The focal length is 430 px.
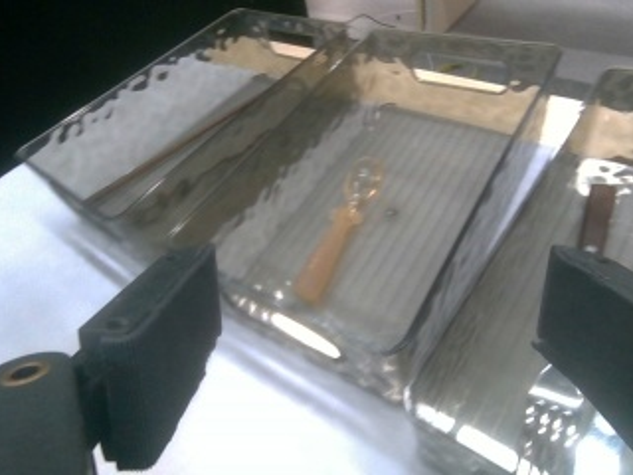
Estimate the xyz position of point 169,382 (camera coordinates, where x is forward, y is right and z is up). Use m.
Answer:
(0.074, -0.025, -0.025)

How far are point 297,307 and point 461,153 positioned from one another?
7.41 inches

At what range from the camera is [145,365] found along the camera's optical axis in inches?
2.63

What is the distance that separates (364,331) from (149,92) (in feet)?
1.030

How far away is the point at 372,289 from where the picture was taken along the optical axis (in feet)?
0.947

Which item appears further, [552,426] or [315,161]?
[315,161]

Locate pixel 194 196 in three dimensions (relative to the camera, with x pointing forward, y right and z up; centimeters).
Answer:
(31.7, -8.8, 2.9)

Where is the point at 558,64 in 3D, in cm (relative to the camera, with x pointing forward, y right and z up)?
(28.1, 16.4, 11.7)

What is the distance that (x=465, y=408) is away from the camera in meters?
0.229

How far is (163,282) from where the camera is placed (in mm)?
79

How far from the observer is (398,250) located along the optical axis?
0.304 metres

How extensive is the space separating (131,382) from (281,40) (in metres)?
0.452

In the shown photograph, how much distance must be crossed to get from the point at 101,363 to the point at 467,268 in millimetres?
212

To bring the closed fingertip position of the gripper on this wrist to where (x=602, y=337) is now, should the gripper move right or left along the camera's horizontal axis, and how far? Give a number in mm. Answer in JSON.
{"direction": "right", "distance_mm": 38}

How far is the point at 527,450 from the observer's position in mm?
207

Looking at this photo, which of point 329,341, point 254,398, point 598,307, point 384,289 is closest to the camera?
point 598,307

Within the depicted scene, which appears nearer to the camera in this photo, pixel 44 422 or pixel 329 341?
pixel 44 422

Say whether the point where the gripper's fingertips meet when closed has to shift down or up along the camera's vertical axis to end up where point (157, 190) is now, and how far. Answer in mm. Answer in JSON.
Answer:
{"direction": "up", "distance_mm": 40}

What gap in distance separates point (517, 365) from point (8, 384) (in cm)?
24.1

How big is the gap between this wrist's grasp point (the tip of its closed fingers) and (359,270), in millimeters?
191

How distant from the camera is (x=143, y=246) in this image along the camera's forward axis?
0.303 meters

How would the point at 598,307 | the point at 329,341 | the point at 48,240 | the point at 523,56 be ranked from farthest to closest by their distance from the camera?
the point at 48,240, the point at 523,56, the point at 329,341, the point at 598,307

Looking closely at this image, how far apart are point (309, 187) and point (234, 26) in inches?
8.92

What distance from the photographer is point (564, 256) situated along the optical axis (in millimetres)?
86

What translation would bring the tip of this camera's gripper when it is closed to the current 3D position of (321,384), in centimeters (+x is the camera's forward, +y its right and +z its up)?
(14.6, -1.2, -8.0)

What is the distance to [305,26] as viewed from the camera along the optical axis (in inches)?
16.26

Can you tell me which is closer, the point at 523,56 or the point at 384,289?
the point at 384,289
